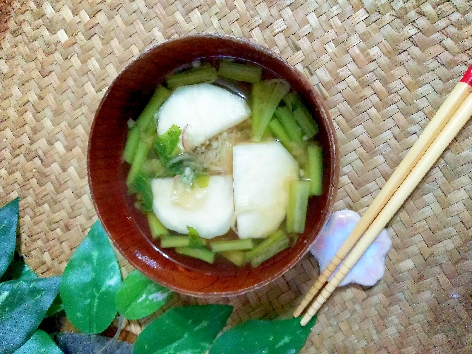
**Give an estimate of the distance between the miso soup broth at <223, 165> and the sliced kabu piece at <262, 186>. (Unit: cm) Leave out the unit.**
2.6

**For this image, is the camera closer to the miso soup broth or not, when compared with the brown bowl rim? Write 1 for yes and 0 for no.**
0

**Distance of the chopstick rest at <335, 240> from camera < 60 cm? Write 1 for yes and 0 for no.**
1

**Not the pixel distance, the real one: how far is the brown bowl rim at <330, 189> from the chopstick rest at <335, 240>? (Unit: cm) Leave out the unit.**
5.1

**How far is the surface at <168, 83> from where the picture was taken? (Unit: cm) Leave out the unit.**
24.1

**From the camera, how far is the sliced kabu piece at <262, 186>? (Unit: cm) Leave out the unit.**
22.6

